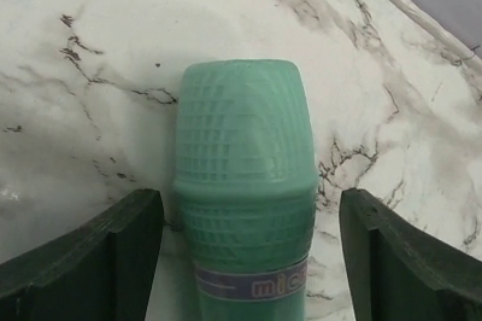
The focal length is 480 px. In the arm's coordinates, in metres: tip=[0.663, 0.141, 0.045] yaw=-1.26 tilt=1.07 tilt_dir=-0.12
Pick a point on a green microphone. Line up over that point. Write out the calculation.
Green microphone: at (247, 176)
Where the gripper would land: (248, 200)
Gap right in the picture ≈ -0.013 m
Gap up in the picture ≈ 0.008 m
Picture right, in the arm's axes = (cos(yaw), sin(yaw)) = (cos(-1.26), sin(-1.26)) = (0.306, -0.952)
Picture up, in the arm's axes = (-sin(yaw), cos(yaw)) = (0.952, 0.306)
Move = gap right * picture right + gap up * picture up = -0.013 * (0.306, -0.952) + 0.008 * (0.952, 0.306) = (0.004, 0.015) m
Target = tip + move = (0.663, 0.141) + (0.004, 0.015) = (0.667, 0.156) m
Distance to move = sqrt(0.004^2 + 0.015^2) = 0.016 m
Lined up before moving (within 0.02 m)? 0.016 < 0.02, so yes
